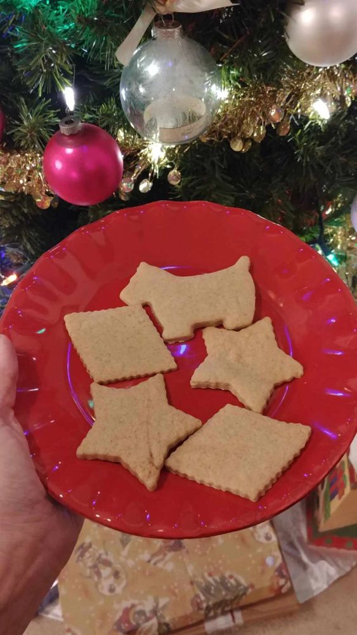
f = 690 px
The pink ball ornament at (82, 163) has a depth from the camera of 53.4 cm.
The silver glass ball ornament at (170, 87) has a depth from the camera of 53.1 cm.
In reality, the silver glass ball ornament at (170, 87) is 7.7 cm wide.
